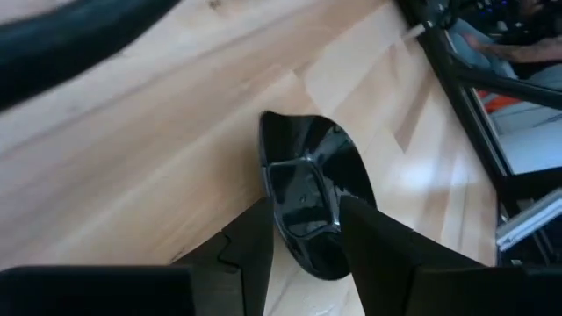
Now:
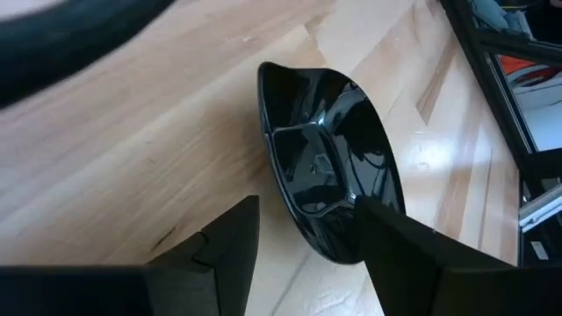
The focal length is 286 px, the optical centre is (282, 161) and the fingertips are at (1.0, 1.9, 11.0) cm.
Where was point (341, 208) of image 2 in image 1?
[326, 233]
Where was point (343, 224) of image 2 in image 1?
[327, 245]
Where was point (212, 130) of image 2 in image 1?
[217, 166]
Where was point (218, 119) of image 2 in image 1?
[221, 157]
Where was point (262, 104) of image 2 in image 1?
[261, 144]
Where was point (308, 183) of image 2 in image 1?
[295, 211]
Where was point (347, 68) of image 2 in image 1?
[331, 106]
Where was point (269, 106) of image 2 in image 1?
[266, 146]
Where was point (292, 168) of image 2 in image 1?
[284, 196]
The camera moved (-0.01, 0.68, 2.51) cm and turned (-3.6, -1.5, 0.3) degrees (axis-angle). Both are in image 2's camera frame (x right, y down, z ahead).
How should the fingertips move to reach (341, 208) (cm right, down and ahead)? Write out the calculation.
Same point in image 1: (326, 233)
Lens distortion: small
Without the rotation = (326, 233) rotated by (3.6, 1.5, -0.3) degrees = (333, 214)
Parallax in x = 333 − 341 = -8 px, too small to triangulate
Depth by eye ≈ 14.3 cm
Right of the camera = (x − centre x) × depth / focal length = (341 − 282) × 14.3 / 286 = 3.0 cm
Down from the camera = (y − centre y) × depth / focal length = (208 − 161) × 14.3 / 286 = 2.4 cm
From the fingertips = (right, down, depth) − fingertips = (3.0, 2.4, 14.3) − (1.0, 1.9, 11.0) = (2.0, 0.5, 3.3) cm
If I closed now, would that point be between the fingertips? no
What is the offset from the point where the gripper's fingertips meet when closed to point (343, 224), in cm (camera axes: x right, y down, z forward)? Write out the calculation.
Same point in image 1: (327, 245)
Lens distortion: small
Without the rotation = (327, 245) rotated by (3.6, 1.5, -0.3) degrees = (334, 226)
Parallax in x = 334 − 343 = -9 px, too small to triangulate
Depth by eye ≈ 13.7 cm
Right of the camera = (x − centre x) × depth / focal length = (343 − 282) × 13.7 / 286 = 2.9 cm
Down from the camera = (y − centre y) × depth / focal length = (224 − 161) × 13.7 / 286 = 3.0 cm
From the fingertips = (right, down, depth) − fingertips = (2.9, 3.0, 13.7) − (1.0, 1.9, 11.0) = (1.9, 1.1, 2.7) cm
If I closed now, would that point be between the fingertips? no
